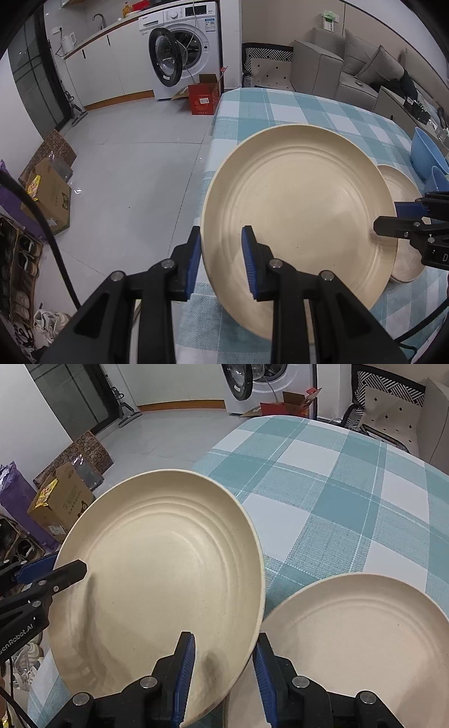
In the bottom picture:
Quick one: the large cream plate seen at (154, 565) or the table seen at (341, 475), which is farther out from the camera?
the table
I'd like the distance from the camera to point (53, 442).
approximately 41.0 inches
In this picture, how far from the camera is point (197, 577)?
approximately 6.3 inches
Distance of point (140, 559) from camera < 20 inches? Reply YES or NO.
YES
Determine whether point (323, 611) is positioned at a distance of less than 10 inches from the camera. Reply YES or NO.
YES
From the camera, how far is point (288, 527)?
approximately 9.2 inches
